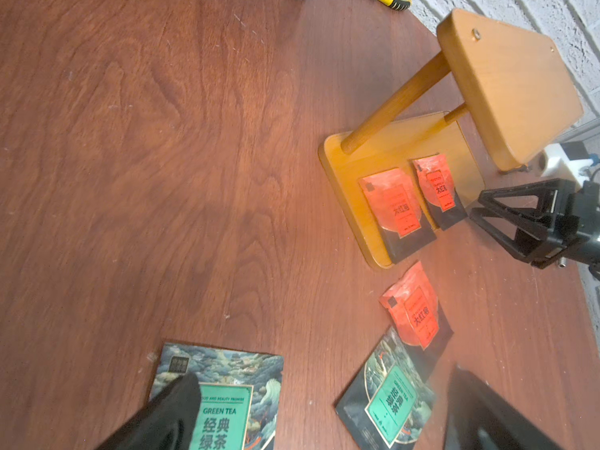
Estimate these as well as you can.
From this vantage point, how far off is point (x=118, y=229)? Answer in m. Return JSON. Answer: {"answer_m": 0.179}
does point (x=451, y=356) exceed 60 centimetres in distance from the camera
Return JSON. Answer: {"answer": false}
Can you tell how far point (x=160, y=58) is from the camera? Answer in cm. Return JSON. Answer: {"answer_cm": 22.3}
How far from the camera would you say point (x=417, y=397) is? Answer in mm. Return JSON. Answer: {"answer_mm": 242}
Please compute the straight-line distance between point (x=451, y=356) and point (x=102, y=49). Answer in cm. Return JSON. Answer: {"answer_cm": 40.7}
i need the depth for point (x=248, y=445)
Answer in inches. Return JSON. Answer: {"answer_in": 6.7}
